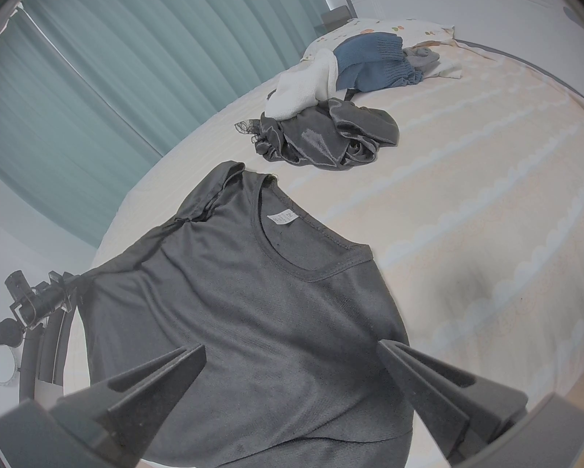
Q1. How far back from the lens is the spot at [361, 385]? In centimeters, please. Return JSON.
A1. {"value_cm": 9.9}

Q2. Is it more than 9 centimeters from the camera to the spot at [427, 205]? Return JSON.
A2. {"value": true}

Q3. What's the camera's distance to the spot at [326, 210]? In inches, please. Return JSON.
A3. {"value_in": 8.1}

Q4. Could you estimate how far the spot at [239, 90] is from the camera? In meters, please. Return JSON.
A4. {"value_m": 1.183}

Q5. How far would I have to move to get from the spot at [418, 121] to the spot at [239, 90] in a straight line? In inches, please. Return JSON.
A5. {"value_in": 55.9}

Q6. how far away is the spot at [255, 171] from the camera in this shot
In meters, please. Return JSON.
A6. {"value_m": 0.322}

